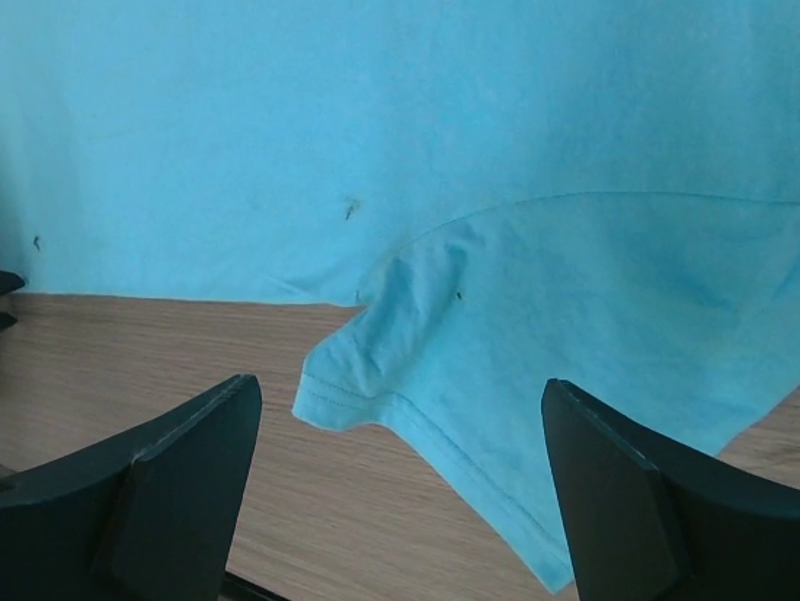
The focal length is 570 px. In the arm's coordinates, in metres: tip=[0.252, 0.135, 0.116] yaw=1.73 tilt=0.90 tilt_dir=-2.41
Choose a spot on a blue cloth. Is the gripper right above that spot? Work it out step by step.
Blue cloth: at (588, 179)
Where the gripper would land: (540, 334)
Error right in the image ≈ 0.016 m
Error up in the image ≈ 0.060 m
Image right, in the arm's axes = (cos(yaw), sin(yaw)) = (cos(1.73), sin(1.73)) = (-0.159, 0.987)
Image up, in the arm's axes = (-sin(yaw), cos(yaw)) = (-0.987, -0.159)
Move = error right × image right + error up × image up = 0.016 × (-0.159, 0.987) + 0.060 × (-0.987, -0.159) = (-0.062, 0.006) m
New position = tip + move = (0.252, 0.135) + (-0.062, 0.006) = (0.190, 0.141) m
Length of the move = √((-0.062)² + 0.006²) = 0.062 m
Lined up (within 0.02 m)? 0.062 ≥ 0.02, so no
